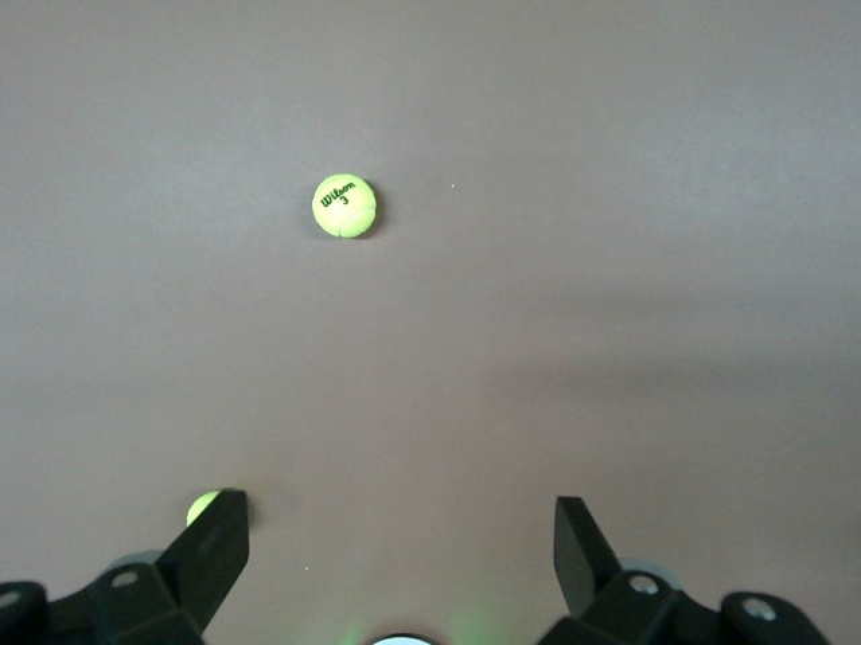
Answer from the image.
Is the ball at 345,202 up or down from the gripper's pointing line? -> Up.
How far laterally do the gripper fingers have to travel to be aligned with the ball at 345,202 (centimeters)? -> Left 8.3 cm.
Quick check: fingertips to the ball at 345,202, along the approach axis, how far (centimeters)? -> Around 39.2 cm.
